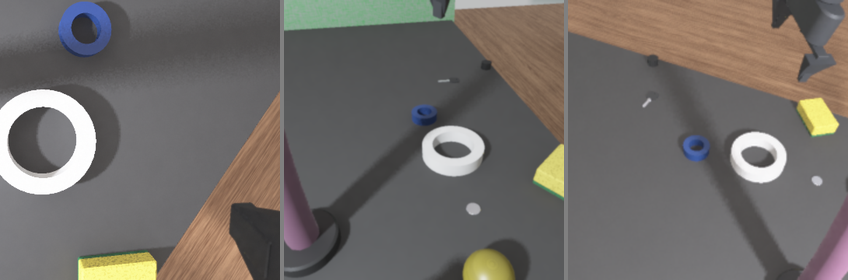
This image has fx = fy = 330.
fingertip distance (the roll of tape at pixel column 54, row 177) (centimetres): 24.1
